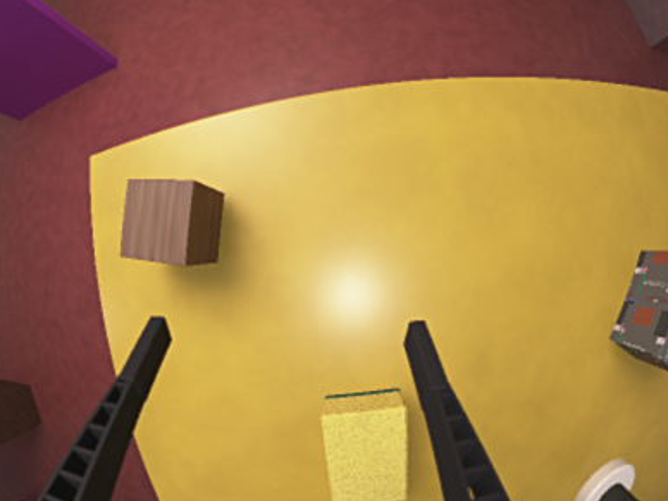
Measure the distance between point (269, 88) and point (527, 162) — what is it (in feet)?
3.54

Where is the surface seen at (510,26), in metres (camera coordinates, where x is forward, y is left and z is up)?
(1.057, -0.785, 0.946)

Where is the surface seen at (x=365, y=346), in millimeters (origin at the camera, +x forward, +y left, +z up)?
(250, -26, -75)

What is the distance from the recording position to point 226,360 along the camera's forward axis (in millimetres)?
255

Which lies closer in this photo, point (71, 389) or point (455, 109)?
point (455, 109)

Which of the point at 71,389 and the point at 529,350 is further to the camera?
the point at 71,389

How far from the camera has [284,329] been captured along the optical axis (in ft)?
0.83

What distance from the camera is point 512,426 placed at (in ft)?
0.81

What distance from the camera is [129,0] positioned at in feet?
3.70

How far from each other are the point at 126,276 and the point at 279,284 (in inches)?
5.74

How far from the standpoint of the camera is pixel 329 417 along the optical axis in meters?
0.21

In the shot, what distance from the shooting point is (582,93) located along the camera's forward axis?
0.786 ft

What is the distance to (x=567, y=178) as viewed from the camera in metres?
0.24

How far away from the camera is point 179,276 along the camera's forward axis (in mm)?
256

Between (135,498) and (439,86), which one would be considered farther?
(135,498)

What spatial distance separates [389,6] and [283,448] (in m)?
1.46

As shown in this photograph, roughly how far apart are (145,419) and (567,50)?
1.82m

